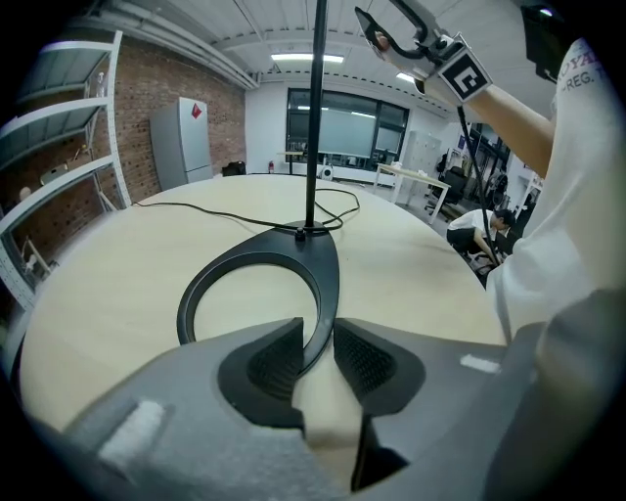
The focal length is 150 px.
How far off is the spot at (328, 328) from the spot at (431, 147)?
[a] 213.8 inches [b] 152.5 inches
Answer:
a
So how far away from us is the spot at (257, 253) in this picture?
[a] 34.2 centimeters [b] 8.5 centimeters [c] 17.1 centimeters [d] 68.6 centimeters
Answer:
c
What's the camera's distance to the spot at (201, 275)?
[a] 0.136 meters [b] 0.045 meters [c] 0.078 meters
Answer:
a
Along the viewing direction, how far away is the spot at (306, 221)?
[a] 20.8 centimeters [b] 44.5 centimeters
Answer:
a
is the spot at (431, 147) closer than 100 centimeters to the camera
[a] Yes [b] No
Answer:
b
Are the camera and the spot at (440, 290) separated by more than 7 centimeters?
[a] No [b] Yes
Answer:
b
